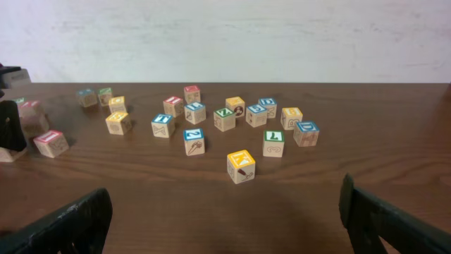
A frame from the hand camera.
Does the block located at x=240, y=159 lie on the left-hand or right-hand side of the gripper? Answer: I'd say right.
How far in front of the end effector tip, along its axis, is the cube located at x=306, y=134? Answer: 259mm in the pointing direction.
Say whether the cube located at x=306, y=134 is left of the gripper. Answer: Nope
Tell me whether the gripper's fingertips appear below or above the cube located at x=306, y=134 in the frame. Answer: In the frame, the gripper's fingertips are below the cube located at x=306, y=134.
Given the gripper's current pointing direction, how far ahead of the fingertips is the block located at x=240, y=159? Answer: 192mm more.
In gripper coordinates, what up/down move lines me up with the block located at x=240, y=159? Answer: Move 100mm down.
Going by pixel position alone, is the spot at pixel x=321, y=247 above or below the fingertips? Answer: The spot at pixel x=321, y=247 appears below the fingertips in the 2D image.
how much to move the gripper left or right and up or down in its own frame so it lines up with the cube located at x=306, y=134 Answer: Shift 132mm right and 94mm down.
